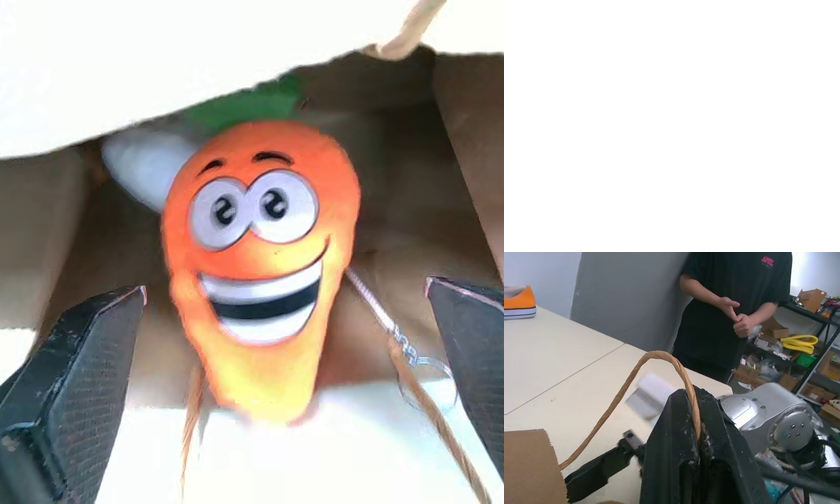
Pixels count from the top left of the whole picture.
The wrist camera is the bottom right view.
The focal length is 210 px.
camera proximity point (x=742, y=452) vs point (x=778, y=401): Point (x=742, y=452)
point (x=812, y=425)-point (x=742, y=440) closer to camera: Point (x=742, y=440)
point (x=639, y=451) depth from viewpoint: 0.165 m
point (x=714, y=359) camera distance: 1.013 m
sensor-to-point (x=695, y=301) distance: 0.977 m
